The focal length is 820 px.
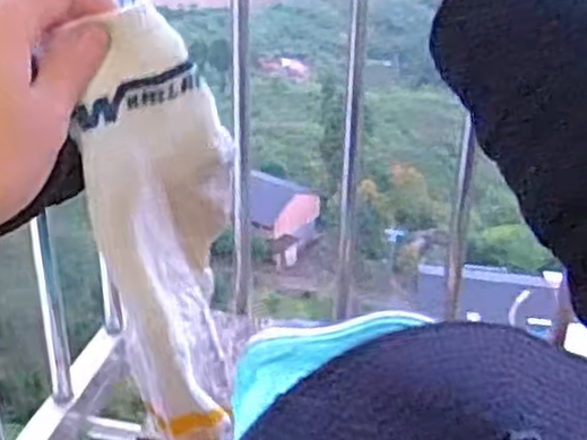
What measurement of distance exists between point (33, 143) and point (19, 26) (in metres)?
0.041

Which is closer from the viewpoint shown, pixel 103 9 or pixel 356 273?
pixel 103 9

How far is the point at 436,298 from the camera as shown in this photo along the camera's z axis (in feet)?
2.842

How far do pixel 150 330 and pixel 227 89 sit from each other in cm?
49.7

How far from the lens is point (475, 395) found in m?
0.642

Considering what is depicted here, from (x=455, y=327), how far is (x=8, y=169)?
1.563 ft

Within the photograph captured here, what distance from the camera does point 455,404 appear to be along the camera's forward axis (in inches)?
25.32

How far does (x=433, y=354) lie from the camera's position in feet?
2.222

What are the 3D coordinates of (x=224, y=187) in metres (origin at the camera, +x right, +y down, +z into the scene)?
(-0.031, -0.015, 0.365)

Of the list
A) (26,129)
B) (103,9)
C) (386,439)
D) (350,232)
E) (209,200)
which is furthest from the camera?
(350,232)

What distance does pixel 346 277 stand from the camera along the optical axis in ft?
2.919

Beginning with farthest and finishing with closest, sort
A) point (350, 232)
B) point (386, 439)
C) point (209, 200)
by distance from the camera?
point (350, 232)
point (386, 439)
point (209, 200)

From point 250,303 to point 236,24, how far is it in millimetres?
315

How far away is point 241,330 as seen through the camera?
0.916m

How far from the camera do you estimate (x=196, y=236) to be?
365 mm

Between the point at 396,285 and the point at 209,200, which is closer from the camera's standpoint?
the point at 209,200

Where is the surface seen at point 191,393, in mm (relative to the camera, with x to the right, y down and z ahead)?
(-43, 73, 345)

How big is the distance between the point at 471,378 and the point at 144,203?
391 mm

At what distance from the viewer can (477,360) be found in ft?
2.165

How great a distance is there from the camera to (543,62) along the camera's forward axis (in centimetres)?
29.7

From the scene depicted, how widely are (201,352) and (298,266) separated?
535mm

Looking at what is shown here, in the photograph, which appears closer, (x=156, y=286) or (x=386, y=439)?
(x=156, y=286)

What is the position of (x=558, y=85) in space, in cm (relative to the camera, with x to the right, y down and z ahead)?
(9.7, -4.9, 29.7)
